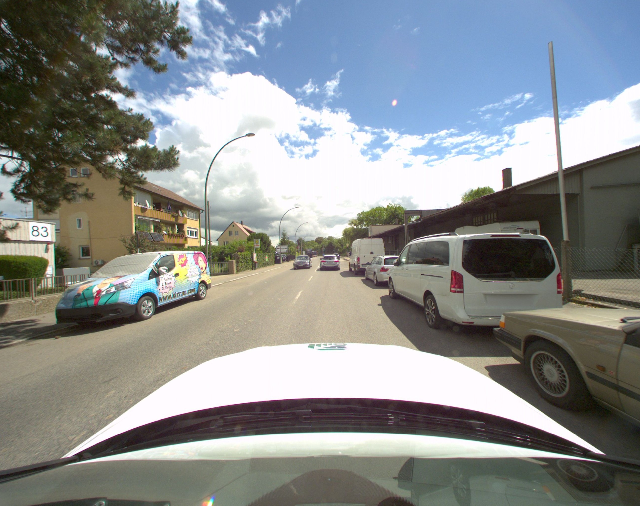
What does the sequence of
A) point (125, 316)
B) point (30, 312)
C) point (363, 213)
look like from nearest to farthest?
1. point (125, 316)
2. point (30, 312)
3. point (363, 213)

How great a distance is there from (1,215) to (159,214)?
23.5m

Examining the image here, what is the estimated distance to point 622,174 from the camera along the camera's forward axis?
37.8 feet

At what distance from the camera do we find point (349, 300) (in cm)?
766

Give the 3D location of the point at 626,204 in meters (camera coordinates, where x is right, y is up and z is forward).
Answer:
(15.09, 2.34, 11.53)

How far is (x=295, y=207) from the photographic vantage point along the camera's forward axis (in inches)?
1679

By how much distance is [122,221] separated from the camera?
24.8 metres

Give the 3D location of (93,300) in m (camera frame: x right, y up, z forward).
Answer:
(-5.15, -1.06, 5.59)

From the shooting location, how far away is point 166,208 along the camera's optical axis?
30770mm

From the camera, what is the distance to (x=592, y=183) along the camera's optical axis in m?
11.6

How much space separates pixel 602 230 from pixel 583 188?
2280 mm

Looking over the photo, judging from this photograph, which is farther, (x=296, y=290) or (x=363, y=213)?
(x=363, y=213)

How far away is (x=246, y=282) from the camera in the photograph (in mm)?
14309

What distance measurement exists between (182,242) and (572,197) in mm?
38409

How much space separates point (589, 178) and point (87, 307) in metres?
20.1

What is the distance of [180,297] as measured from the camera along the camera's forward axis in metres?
7.93

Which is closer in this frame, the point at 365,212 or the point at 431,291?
the point at 431,291

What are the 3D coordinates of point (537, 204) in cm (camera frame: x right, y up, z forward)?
(1313, 286, 1424)

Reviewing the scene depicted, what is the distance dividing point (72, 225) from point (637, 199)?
42.9m

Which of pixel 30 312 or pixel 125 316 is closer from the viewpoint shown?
pixel 125 316

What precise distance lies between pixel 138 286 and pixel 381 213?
67088 millimetres

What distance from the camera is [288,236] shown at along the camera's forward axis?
64.2 metres

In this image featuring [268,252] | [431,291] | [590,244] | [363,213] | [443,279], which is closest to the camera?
[443,279]
